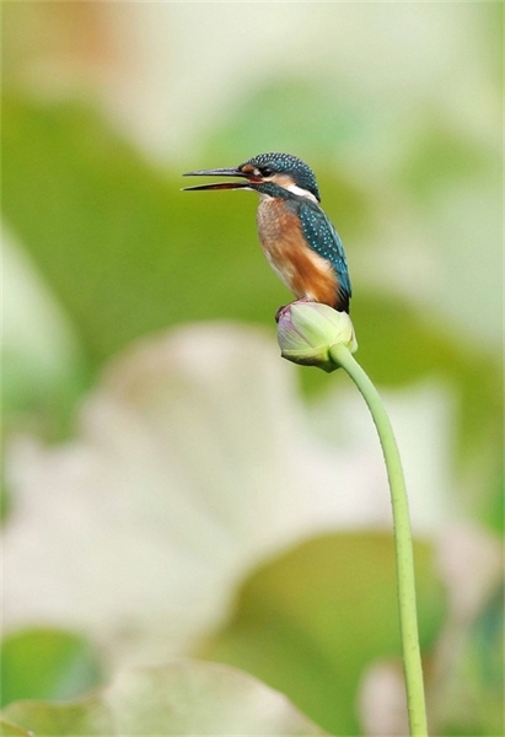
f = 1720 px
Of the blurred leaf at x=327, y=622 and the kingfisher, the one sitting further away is the blurred leaf.
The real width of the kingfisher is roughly 4.1 cm.
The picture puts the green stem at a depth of 91.7 cm.
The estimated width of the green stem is 0.8 cm.
